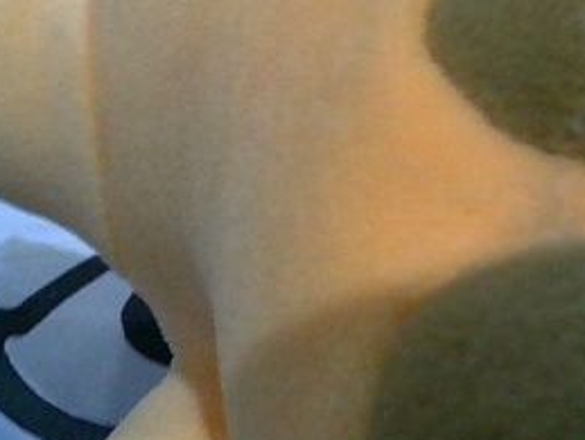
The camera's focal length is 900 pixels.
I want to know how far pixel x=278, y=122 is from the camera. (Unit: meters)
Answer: 0.072 m
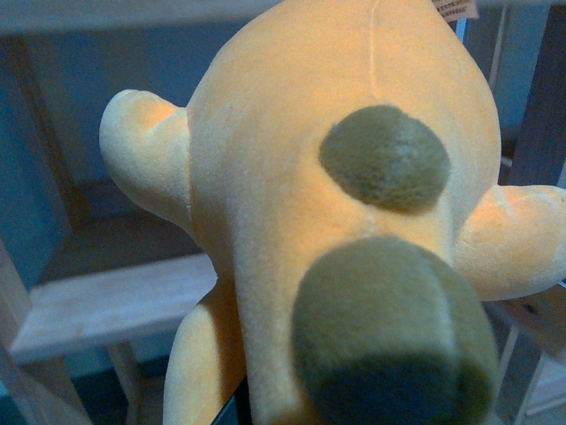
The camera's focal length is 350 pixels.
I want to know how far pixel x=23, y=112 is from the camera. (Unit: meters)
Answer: 0.441 m
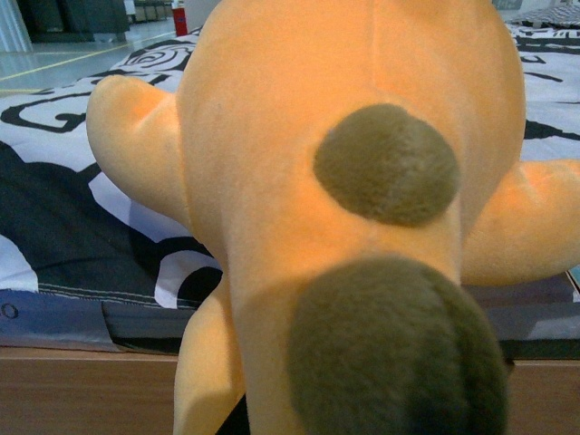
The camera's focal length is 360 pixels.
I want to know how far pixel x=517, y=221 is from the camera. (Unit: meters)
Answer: 0.107 m
